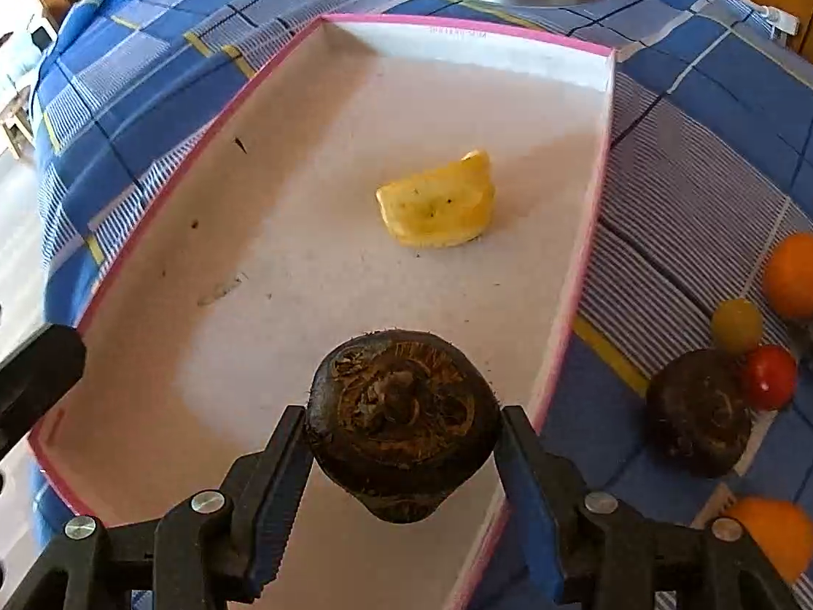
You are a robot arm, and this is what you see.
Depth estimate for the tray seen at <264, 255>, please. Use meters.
0.194

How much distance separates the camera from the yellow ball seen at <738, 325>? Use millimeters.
134

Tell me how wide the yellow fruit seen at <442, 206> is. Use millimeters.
43

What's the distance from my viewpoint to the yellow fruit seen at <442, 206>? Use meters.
0.160

